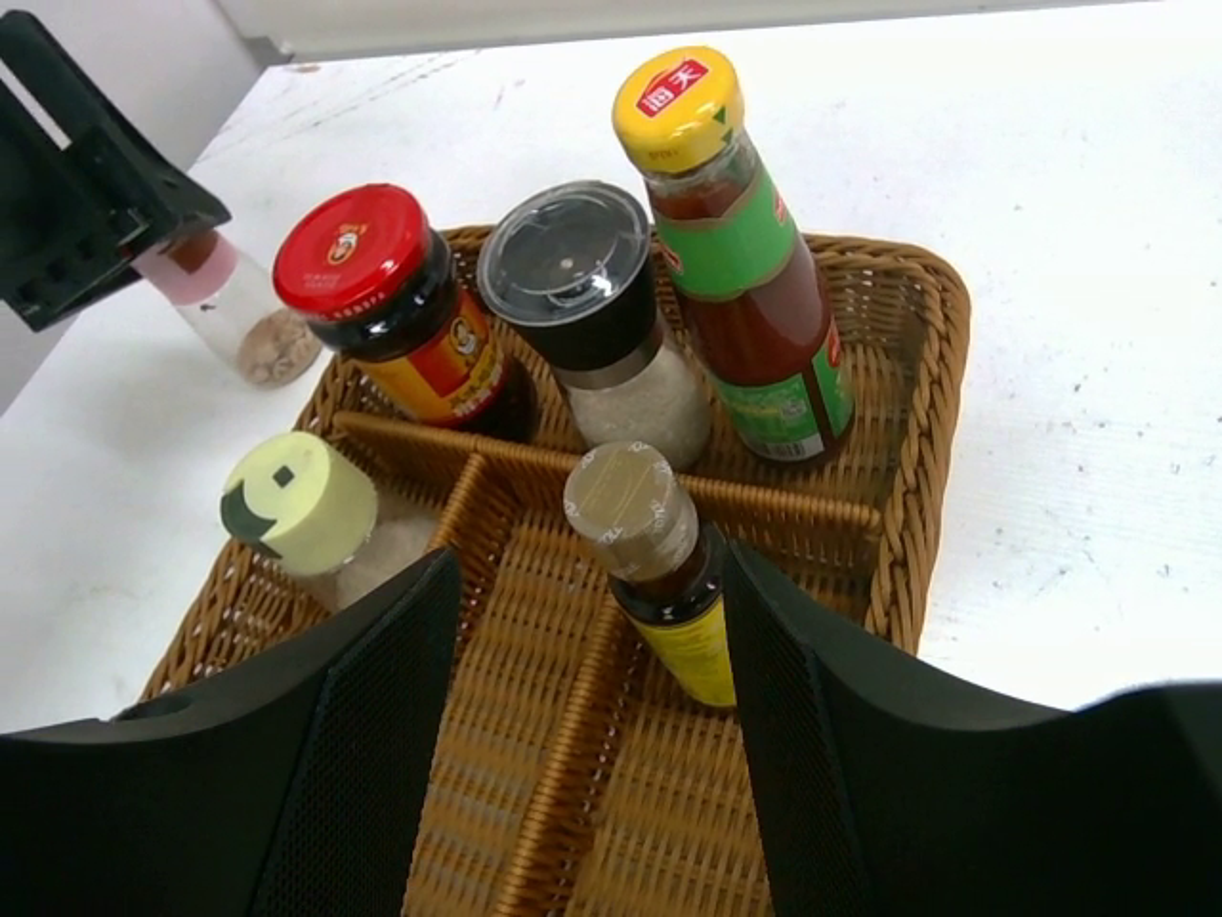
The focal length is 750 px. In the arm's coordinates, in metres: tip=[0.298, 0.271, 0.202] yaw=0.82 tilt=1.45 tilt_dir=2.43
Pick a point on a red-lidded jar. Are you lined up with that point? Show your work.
Red-lidded jar: pixel (363, 268)
Where the gripper would land if lowered vertically: (742, 750)
Error right in the picture ≈ -0.102 m
Error up in the picture ≈ 0.150 m
Picture right, in the arm's axes = (cos(yaw), sin(yaw)) = (cos(0.82), sin(0.82)) = (0.682, 0.731)
Picture up, in the arm's axes = (-sin(yaw), cos(yaw)) = (-0.731, 0.682)
Move = error right × picture right + error up × picture up = -0.102 × (0.682, 0.731) + 0.150 × (-0.731, 0.682) = (-0.179, 0.028) m
Target = tip + move = (0.298, 0.271) + (-0.179, 0.028) = (0.119, 0.299) m
Distance to move = √((-0.179)² + 0.028²) = 0.181 m
Lined up (within 0.02 m)? 0.181 ≥ 0.02, so no
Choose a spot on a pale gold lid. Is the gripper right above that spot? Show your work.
Pale gold lid: pixel (625, 501)
Where the gripper would land if lowered vertically: (742, 750)
Error right in the picture ≈ 0.002 m
Error up in the picture ≈ 0.026 m
Picture right, in the arm's axes = (cos(yaw), sin(yaw)) = (cos(0.82), sin(0.82)) = (0.682, 0.731)
Picture up, in the arm's axes = (-sin(yaw), cos(yaw)) = (-0.731, 0.682)
Move = error right × picture right + error up × picture up = 0.002 × (0.682, 0.731) + 0.026 × (-0.731, 0.682) = (-0.018, 0.019) m
Target = tip + move = (0.298, 0.271) + (-0.018, 0.019) = (0.280, 0.290) m
Distance to move = √((-0.018)² + 0.019²) = 0.026 m
Lined up (within 0.02 m)? 0.026 ≥ 0.02, so no
